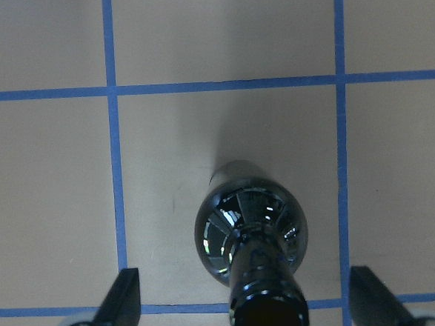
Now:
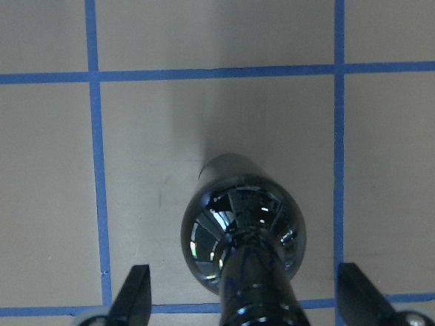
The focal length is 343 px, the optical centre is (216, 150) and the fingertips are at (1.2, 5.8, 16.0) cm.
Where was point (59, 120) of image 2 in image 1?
[79, 132]
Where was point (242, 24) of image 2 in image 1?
[248, 38]
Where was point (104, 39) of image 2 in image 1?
[121, 55]
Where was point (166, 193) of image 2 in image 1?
[179, 198]
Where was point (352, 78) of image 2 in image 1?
[353, 88]
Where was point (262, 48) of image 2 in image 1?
[267, 61]
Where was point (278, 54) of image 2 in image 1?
[282, 66]
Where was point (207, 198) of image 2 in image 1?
[217, 199]
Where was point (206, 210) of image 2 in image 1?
[217, 209]
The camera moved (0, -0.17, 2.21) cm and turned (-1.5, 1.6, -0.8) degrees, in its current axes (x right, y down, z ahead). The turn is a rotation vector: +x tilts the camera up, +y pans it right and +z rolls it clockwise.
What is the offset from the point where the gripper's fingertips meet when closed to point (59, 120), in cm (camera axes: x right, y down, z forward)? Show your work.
Same point in image 1: (79, 132)
Lens distortion: small
Without the rotation = (79, 132) rotated by (1.5, -1.6, 0.8) degrees = (68, 121)
Shift in x = 68 − 59 = 9 px, too small to triangulate
Estimated depth ≈ 33.6 cm
Right of the camera = (x − centre x) × depth ÷ focal length = (59 − 216) × 33.6 ÷ 343 = -15.4 cm
Down from the camera = (y − centre y) × depth ÷ focal length = (120 − 150) × 33.6 ÷ 343 = -2.9 cm
Offset = (right, down, depth) − fingertips = (-15.4, -2.9, 33.6) − (1.2, 5.8, 16.0) = (-16.6, -8.7, 17.6) cm
Would closing now pinch that exact spot? no
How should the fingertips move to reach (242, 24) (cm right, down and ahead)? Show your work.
Same point in image 1: (248, 38)
Lens distortion: small
Without the rotation = (248, 38) rotated by (1.5, -1.6, 0.8) degrees = (240, 29)
Shift in y = 29 − 24 = 5 px, too small to triangulate
Estimated depth ≈ 33.0 cm
Right of the camera = (x − centre x) × depth ÷ focal length = (242 − 216) × 33.0 ÷ 343 = 2.5 cm
Down from the camera = (y − centre y) × depth ÷ focal length = (24 − 150) × 33.0 ÷ 343 = -12.1 cm
Offset = (right, down, depth) − fingertips = (2.5, -12.1, 33.0) − (1.2, 5.8, 16.0) = (1.3, -17.9, 17.0) cm
Would closing now pinch that exact spot? no
